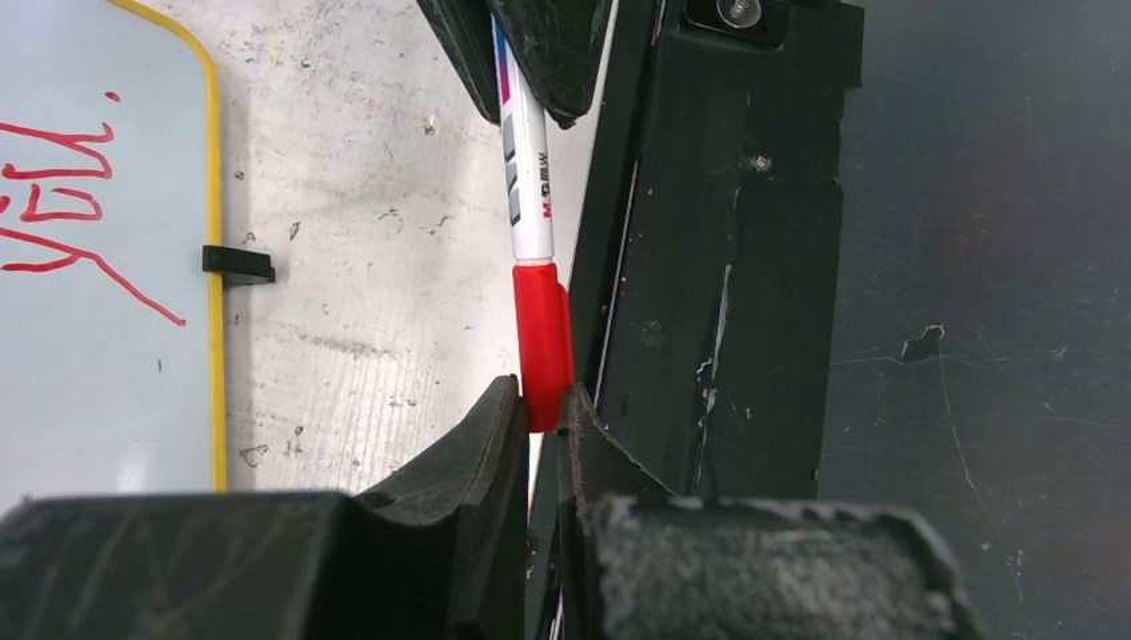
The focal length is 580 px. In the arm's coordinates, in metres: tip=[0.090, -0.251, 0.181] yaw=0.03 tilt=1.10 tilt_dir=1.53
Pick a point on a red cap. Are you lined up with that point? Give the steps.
Red cap: at (539, 294)
Going straight down, the gripper lands at: (512, 422)
Gap right in the picture ≈ -0.002 m
Gap up in the picture ≈ 0.022 m
Picture right, in the arm's axes = (cos(yaw), sin(yaw)) = (cos(0.03), sin(0.03)) = (1.000, 0.030)
Picture up, in the arm's axes = (-sin(yaw), cos(yaw)) = (-0.030, 1.000)
Move = gap right × picture right + gap up × picture up = -0.002 × (1.000, 0.030) + 0.022 × (-0.030, 1.000) = (-0.003, 0.022) m
Target = tip + move = (0.090, -0.251) + (-0.003, 0.022) = (0.087, -0.229) m
Distance to move = √((-0.003)² + 0.022²) = 0.022 m
Lined up (within 0.02 m)? 0.022 ≥ 0.02, so no
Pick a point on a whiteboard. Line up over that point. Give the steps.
Whiteboard: at (111, 327)
Going straight down, the gripper lands at: (512, 422)
Gap right in the picture ≈ -0.175 m
Gap up in the picture ≈ 0.035 m
Picture right, in the arm's axes = (cos(yaw), sin(yaw)) = (cos(0.03), sin(0.03)) = (1.000, 0.030)
Picture up, in the arm's axes = (-sin(yaw), cos(yaw)) = (-0.030, 1.000)
Move = gap right × picture right + gap up × picture up = -0.175 × (1.000, 0.030) + 0.035 × (-0.030, 1.000) = (-0.176, 0.030) m
Target = tip + move = (0.090, -0.251) + (-0.176, 0.030) = (-0.086, -0.221) m
Distance to move = √((-0.176)² + 0.030²) = 0.179 m
Already lined up (within 0.02 m)? 0.179 ≥ 0.02, so no
